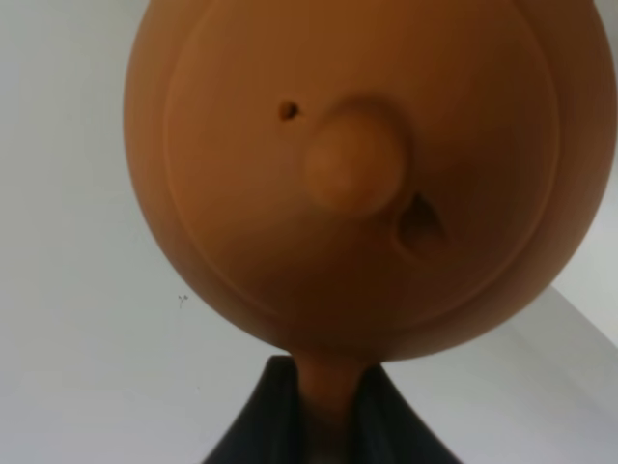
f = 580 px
The camera sees the spot at <462, 202> at a depth of 92 millimeters.
The distance from the camera to the spot at <215, 430> is 304 millimeters.
The spot at <93, 365> lies at roughly 301 millimeters from the camera.
Between the spot at <176, 115> and the spot at <211, 338>, the one lying at greater depth is the spot at <211, 338>.
The camera sees the spot at <259, 117> at a depth of 88 millimeters.
From the lens, the spot at <215, 118> is about 90 millimeters away.
